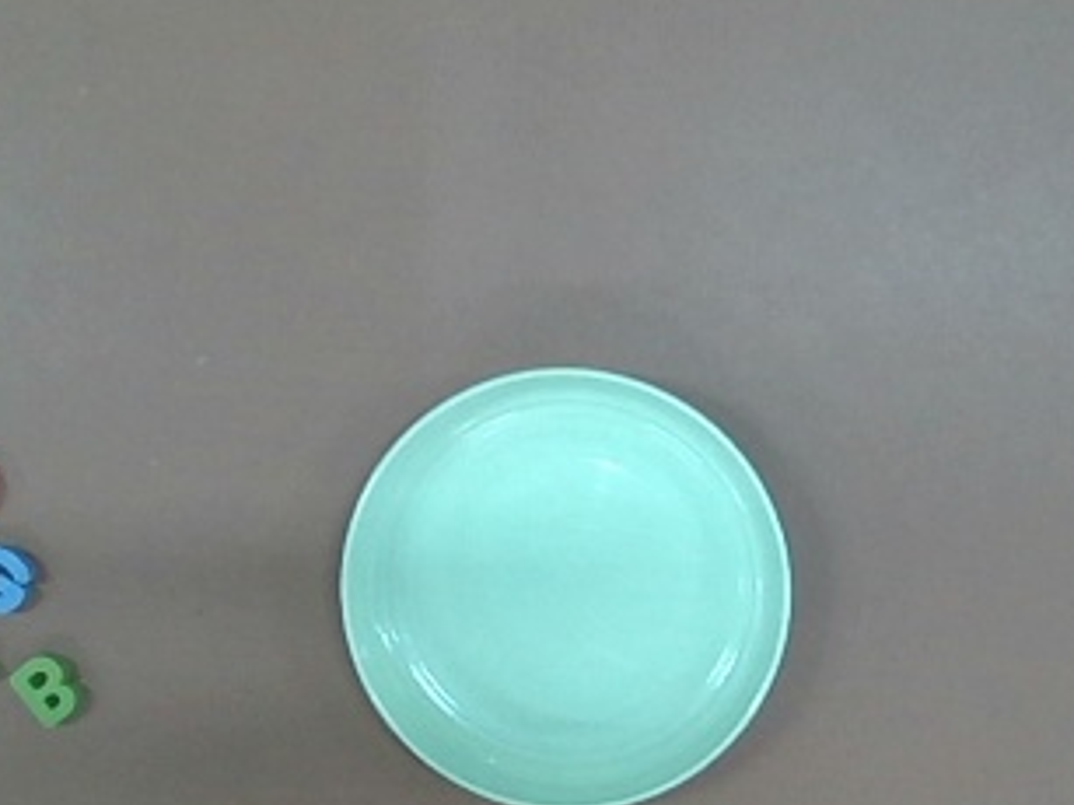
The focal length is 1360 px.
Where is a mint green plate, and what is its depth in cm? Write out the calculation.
Location: (561, 589)
Endpoints: (407, 432), (726, 751)
Size in the image = √((726 - 407)² + (751 - 432)²) = 451 px
Actual size ≈ 19.9 cm
Depth = focal length · actual size / size in the image = 1360 · 19.9 / 451 = 60.0 cm
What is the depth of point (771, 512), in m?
0.587
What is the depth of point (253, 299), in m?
0.609
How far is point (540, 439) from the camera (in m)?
0.607
